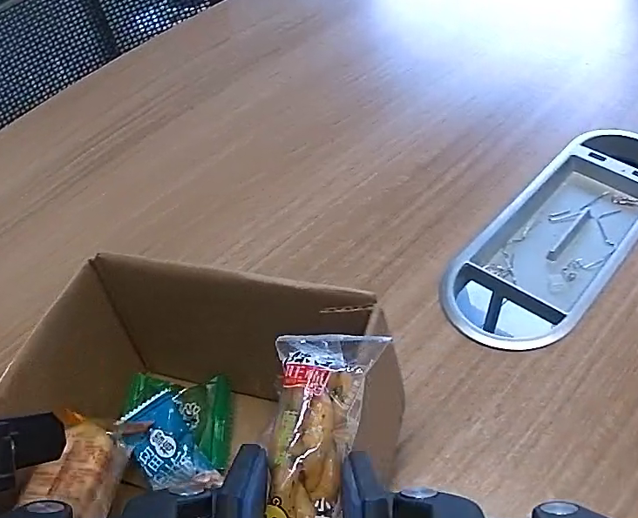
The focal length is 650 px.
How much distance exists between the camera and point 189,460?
0.961 ft

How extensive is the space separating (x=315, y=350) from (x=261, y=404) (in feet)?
0.682

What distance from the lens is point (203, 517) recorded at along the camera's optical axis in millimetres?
102

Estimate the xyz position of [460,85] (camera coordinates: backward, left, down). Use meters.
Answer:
(-0.581, -0.131, -0.162)

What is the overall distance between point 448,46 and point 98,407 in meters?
0.497

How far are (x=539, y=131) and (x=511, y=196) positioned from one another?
9.0 centimetres

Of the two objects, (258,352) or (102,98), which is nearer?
(258,352)

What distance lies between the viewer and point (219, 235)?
18.87 inches

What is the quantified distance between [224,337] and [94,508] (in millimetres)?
110

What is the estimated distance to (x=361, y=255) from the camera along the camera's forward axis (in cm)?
44.0

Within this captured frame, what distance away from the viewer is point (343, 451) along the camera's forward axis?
0.137 metres

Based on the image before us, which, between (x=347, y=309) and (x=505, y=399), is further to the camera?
(x=505, y=399)

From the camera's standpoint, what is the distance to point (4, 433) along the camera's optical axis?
6.22 inches

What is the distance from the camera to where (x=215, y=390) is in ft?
1.109

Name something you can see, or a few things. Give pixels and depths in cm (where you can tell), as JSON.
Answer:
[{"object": "metal cable tray", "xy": [559, 255]}, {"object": "box", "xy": [201, 299], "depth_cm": 31.0}]

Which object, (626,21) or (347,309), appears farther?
(626,21)

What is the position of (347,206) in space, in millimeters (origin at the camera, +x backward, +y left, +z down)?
(-479, -21, -39)

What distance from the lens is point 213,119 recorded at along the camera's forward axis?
60.5 cm
